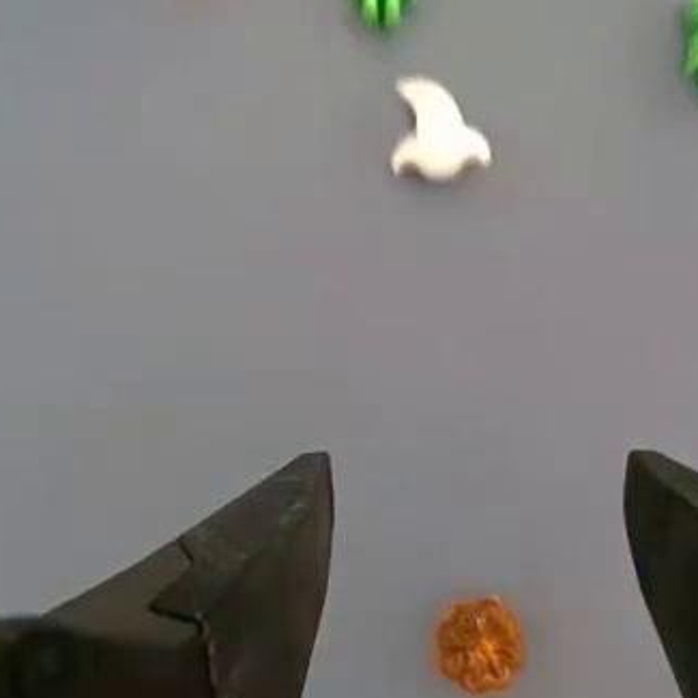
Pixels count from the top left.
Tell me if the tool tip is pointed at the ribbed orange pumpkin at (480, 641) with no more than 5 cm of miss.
no
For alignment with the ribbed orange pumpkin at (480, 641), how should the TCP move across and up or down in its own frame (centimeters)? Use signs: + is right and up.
0.7, -6.4
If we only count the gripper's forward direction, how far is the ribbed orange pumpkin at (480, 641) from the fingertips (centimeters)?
4.1
